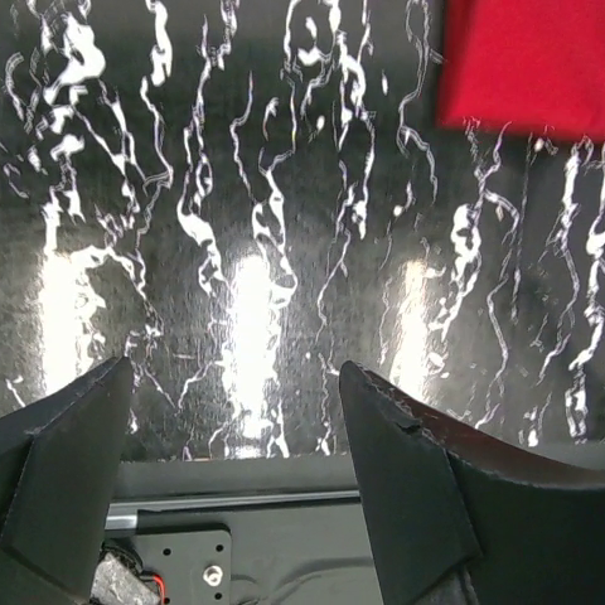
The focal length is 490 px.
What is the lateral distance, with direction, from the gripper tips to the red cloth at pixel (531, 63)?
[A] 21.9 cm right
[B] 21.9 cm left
A
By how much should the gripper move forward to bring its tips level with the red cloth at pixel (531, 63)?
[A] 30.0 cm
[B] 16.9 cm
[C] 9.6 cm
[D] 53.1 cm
A
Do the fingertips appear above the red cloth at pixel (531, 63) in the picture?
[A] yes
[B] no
B
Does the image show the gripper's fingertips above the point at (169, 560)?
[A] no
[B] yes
B
